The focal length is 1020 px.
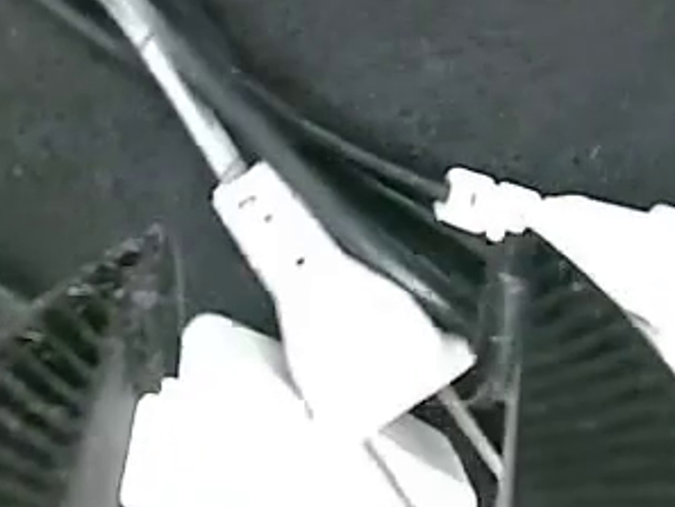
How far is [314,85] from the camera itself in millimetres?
153

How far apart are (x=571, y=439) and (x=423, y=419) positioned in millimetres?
75

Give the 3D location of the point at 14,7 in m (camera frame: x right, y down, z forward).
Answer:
(-0.046, -0.035, 0.142)

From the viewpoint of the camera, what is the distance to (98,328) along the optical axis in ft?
0.37

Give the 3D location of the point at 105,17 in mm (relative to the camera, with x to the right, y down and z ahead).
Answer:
(-33, -34, 144)

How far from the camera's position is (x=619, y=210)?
0.15m

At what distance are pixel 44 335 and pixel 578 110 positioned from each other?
0.09 meters

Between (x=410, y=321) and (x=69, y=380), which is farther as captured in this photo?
(x=410, y=321)

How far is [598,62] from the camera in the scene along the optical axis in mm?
157

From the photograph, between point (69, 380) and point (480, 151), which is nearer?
point (69, 380)

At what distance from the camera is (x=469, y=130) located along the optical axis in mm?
158

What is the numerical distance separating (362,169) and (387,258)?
0.01 m

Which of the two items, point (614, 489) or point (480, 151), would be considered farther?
point (480, 151)

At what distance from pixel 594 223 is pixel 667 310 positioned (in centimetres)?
1.5

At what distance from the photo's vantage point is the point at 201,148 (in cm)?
15.2

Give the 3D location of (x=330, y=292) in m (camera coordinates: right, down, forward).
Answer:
(-0.001, 0.005, 0.146)

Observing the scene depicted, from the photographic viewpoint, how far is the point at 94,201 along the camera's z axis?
0.506ft

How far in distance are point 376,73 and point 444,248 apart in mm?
30

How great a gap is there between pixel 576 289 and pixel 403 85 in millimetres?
47

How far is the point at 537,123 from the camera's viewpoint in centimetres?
15.9

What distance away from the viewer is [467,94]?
156 millimetres
